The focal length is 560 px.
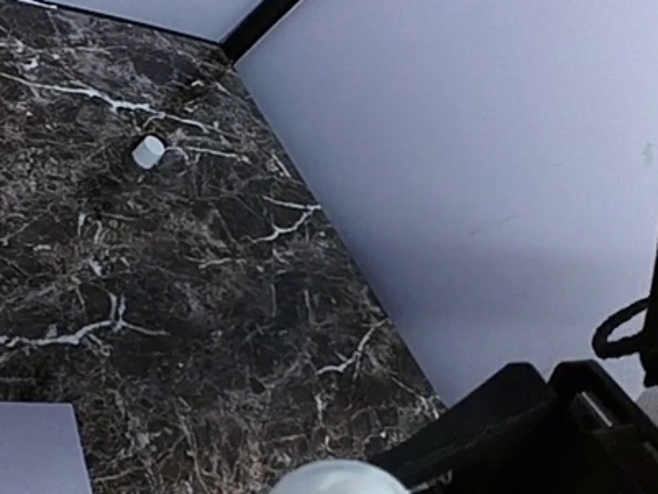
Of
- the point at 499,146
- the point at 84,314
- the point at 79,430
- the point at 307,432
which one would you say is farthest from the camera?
the point at 499,146

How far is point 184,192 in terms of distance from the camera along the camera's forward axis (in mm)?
548

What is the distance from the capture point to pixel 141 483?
0.34 meters

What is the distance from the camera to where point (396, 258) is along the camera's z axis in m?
0.79

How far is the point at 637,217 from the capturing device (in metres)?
0.63

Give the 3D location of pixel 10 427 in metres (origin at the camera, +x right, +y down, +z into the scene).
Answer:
(-0.188, 0.108, 0.286)

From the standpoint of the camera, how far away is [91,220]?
0.43 meters

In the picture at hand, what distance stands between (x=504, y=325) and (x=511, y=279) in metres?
0.06

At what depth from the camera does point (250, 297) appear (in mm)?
537

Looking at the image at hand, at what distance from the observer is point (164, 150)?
56.0 centimetres

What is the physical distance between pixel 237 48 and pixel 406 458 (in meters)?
0.84

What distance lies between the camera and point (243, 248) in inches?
22.54

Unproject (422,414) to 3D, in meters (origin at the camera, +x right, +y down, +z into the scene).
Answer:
(0.112, 0.201, 0.653)

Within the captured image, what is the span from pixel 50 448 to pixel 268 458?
0.19m

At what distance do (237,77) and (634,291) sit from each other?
617 millimetres

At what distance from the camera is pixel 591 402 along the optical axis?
15.1cm

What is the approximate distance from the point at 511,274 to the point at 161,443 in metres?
0.51

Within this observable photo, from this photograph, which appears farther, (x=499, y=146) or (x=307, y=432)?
(x=499, y=146)

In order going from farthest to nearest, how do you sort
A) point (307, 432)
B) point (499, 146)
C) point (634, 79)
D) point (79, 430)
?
point (499, 146)
point (634, 79)
point (307, 432)
point (79, 430)

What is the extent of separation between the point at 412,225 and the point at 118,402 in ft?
1.67

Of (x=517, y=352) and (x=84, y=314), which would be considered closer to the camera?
(x=84, y=314)

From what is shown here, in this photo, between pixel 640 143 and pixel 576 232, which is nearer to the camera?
pixel 640 143

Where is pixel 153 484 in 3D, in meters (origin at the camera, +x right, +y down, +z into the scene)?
(-0.117, 0.159, 0.342)
